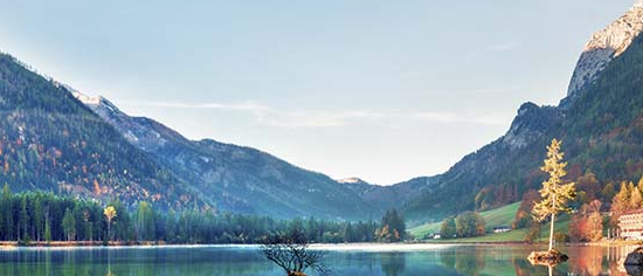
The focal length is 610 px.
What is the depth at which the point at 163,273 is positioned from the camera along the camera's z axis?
48.9 metres

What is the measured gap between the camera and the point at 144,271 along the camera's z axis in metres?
50.3

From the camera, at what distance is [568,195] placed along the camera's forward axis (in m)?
78.8

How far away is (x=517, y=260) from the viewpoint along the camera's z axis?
75566mm

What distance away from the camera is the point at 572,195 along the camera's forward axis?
7919 centimetres
